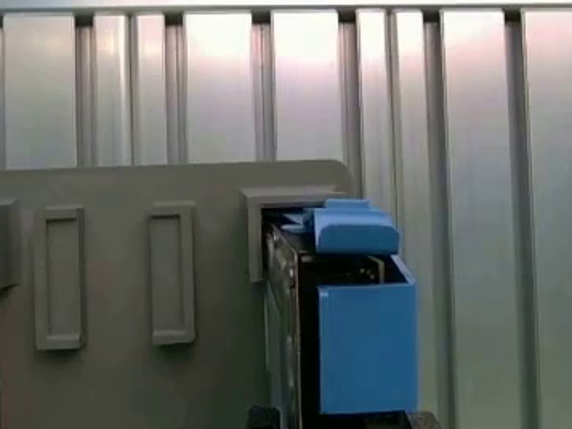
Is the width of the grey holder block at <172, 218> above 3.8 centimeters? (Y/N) N.
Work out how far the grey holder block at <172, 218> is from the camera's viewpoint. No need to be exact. ~27 centimeters.
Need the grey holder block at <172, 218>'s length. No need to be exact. ~6 centimeters.
